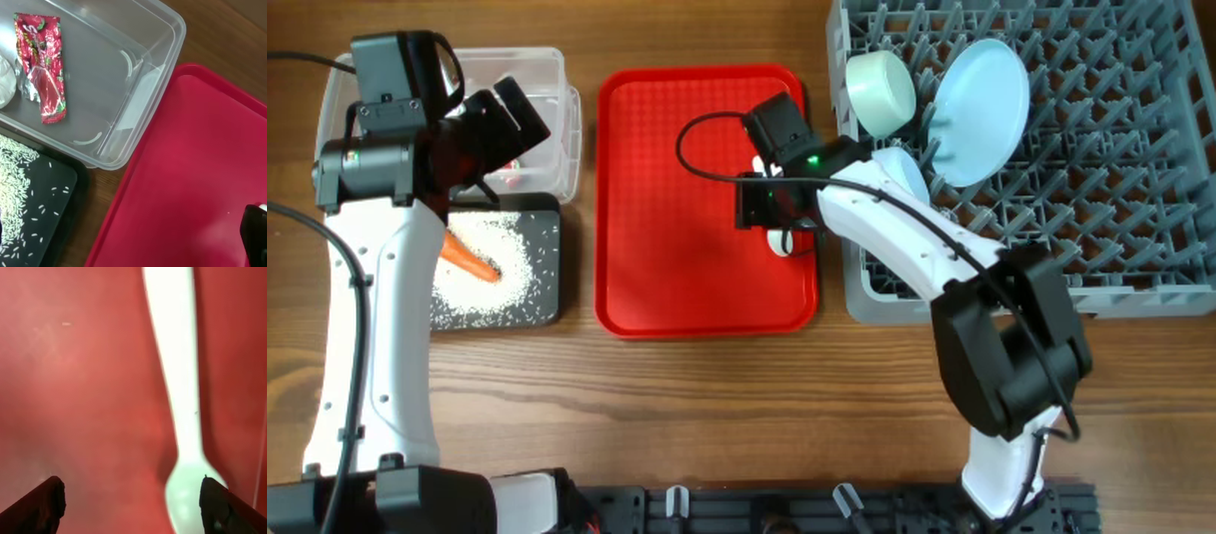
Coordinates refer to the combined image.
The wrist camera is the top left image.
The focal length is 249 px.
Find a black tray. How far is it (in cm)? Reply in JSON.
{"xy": [49, 186], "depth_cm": 30.8}
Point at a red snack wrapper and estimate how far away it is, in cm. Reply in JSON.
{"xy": [43, 64], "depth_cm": 30.7}
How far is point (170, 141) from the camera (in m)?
0.360
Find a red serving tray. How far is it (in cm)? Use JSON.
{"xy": [207, 160], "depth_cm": 37.3}
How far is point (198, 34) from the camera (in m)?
0.397
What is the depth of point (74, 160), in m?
0.316
